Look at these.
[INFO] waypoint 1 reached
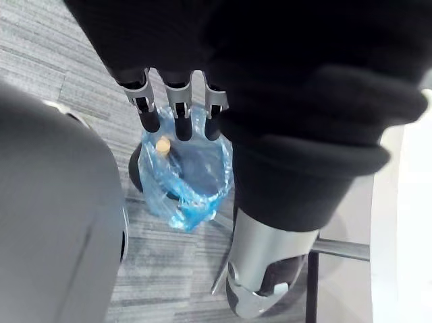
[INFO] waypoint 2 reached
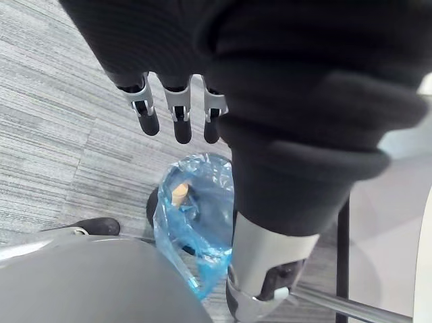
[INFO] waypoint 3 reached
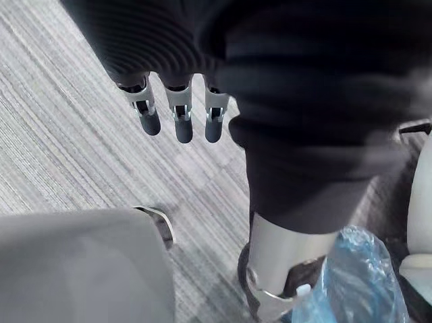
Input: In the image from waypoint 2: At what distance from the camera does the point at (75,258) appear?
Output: 6.1in.
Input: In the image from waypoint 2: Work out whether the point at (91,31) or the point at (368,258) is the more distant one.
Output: The point at (368,258).
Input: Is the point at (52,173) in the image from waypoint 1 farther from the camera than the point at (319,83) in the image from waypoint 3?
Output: Yep.
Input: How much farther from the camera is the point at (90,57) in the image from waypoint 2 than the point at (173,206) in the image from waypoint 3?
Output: 3.3in.
